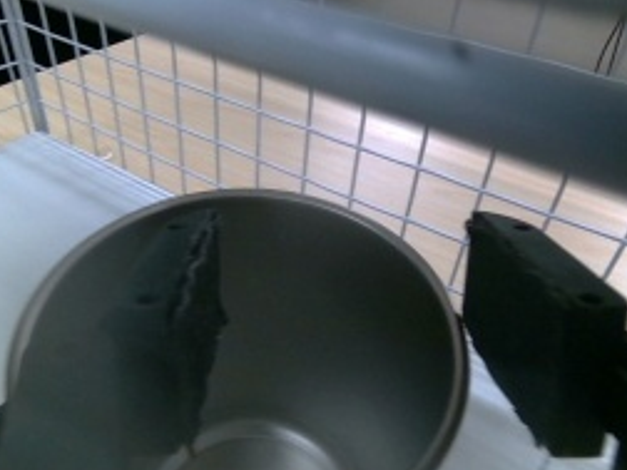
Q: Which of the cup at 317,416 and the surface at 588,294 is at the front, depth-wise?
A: The surface at 588,294.
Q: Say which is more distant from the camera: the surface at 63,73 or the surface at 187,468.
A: The surface at 63,73.
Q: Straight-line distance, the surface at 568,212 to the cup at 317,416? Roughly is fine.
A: 24 cm.
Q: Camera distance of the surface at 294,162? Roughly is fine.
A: 36 cm.
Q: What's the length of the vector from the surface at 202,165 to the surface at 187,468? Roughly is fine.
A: 21 cm.
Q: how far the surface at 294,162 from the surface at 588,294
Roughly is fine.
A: 29 cm.
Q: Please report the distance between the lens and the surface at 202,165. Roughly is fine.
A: 34 cm.
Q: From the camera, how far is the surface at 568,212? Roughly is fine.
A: 34 cm.
